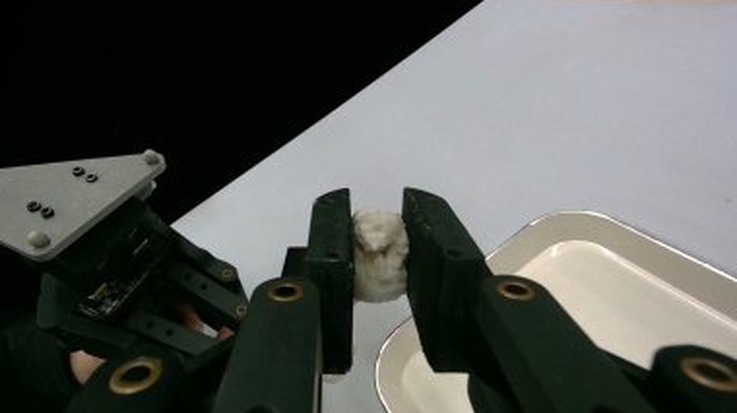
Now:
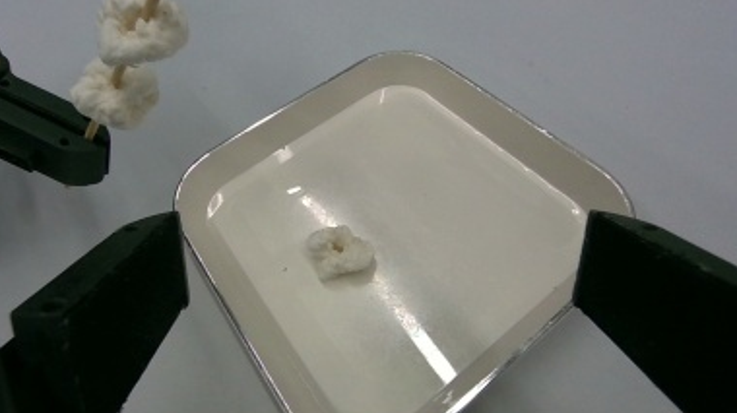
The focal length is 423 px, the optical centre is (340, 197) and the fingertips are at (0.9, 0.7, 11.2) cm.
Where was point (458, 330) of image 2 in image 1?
out of view
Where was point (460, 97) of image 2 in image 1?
[642, 251]
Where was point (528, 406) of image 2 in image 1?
out of view
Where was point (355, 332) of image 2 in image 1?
out of view
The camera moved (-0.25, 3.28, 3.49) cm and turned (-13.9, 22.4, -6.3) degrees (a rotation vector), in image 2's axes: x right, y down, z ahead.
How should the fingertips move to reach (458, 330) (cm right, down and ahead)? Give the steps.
Match in image 1: out of view, so can't triangulate
Depth by eye ≈ 15.6 cm
Right of the camera = (x - centre x) × depth / focal length = (458 - 340) × 15.6 / 423 = 4.4 cm
Down from the camera = (y - centre y) × depth / focal length = (330 - 197) × 15.6 / 423 = 4.9 cm
From the fingertips = (right, down, depth) - fingertips = (4.4, 4.9, 15.6) - (0.9, 0.7, 11.2) = (3.5, 4.2, 4.4) cm
Between the fingers? no
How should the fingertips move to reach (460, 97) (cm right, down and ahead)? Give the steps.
Match in image 1: (642, 251)
Lens distortion: small
Corrected for the turn = (642, 251) rotated by (13.9, -22.4, 6.3) degrees = (436, 166)
Shift in y = 166 - 97 = 69 px
Pixels from centre = 166 - 197 = -31 px
Depth = (focal length × move down - pixels from centre × move ahead) / shift = (423 × 3.28 - (-31) × 3.49) / 69 = (1387.44 - (-108.19)) / 69 = 1495.63 / 69 = 21.7 cm
Right of the camera = (x - centre x) × depth / focal length = (460 - 340) × 21.7 / 423 = 6.2 cm
Down from the camera = (y - centre y) × depth / focal length = (97 - 197) × 21.7 / 423 = -5.1 cm
From the fingertips = (right, down, depth) - fingertips = (6.2, -5.1, 21.7) - (0.9, 0.7, 11.2) = (5.3, -5.8, 10.5) cm
Between the fingers? no
